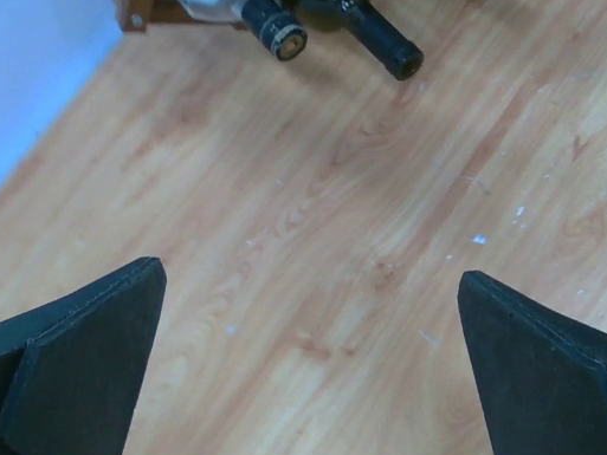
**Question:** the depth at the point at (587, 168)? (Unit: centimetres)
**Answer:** 41.9

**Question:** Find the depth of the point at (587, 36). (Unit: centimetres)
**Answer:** 45.1

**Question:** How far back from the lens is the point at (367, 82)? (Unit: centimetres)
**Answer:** 50.2

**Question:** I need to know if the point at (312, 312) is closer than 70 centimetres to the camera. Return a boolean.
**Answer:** True

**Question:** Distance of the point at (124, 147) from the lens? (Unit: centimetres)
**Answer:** 56.5

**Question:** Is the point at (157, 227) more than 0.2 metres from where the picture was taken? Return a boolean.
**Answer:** True

